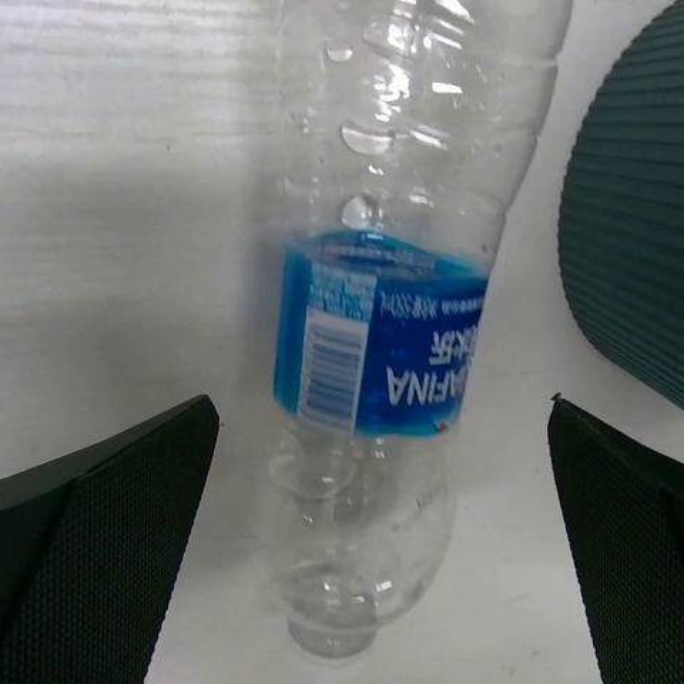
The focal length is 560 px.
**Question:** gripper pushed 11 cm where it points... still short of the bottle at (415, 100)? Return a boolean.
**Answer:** False

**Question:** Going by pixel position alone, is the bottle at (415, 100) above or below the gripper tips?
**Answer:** Above

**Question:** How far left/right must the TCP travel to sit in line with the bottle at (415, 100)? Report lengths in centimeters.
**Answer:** 0.9 cm to the right

